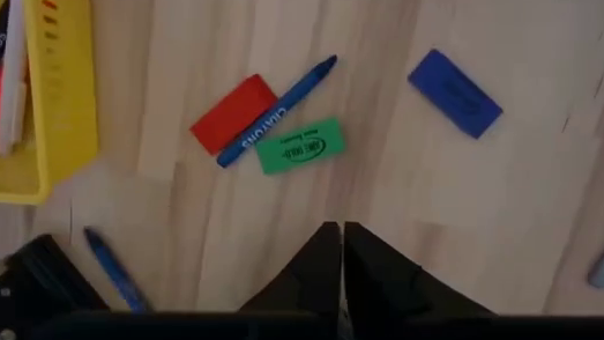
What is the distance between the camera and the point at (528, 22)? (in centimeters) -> approx. 19.3 cm
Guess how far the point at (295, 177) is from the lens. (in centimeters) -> approx. 21.7 cm
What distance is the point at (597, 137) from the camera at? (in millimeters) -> approx. 198 mm
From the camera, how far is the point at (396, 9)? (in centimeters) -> approx. 19.8 cm
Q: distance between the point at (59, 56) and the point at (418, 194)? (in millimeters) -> approx. 198 mm
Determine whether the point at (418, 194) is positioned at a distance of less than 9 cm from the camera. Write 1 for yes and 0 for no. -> 0
